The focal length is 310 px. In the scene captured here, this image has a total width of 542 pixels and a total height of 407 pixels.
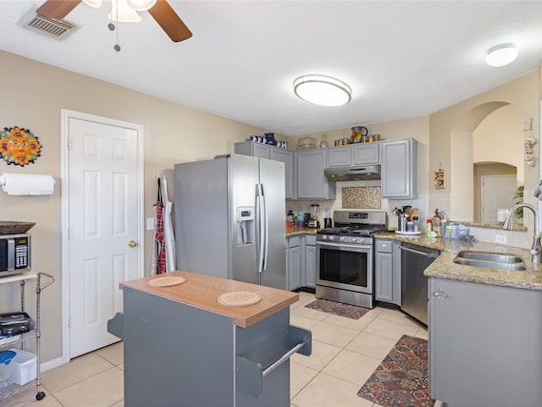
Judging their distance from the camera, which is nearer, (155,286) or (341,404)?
(155,286)

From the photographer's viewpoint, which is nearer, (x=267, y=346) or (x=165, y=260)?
(x=267, y=346)

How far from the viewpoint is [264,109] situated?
3.85 meters

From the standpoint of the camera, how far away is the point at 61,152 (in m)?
2.58

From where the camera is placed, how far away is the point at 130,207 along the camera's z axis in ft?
10.1

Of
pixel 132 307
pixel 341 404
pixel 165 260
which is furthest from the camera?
pixel 165 260

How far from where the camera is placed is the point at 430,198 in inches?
160

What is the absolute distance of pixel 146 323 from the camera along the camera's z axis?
5.21 ft

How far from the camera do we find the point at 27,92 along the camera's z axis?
240 cm

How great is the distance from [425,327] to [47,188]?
381cm

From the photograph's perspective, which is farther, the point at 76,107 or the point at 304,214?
the point at 304,214

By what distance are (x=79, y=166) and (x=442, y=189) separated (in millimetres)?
4026

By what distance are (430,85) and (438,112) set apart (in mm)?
999

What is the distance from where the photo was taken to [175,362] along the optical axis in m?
1.45

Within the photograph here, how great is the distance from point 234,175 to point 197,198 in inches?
19.9

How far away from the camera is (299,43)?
89.0 inches

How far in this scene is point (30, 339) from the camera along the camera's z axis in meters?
2.39

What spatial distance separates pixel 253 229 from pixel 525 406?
7.67 ft

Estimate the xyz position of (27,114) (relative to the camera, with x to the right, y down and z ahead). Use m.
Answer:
(-1.92, -0.70, 2.39)

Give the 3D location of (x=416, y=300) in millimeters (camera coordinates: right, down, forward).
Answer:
(1594, 1064, 3401)

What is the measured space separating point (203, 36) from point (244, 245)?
1864 millimetres

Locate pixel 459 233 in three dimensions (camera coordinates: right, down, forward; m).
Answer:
(2.10, 0.33, 3.47)

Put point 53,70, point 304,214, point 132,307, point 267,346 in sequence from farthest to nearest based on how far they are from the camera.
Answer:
point 304,214 → point 53,70 → point 132,307 → point 267,346
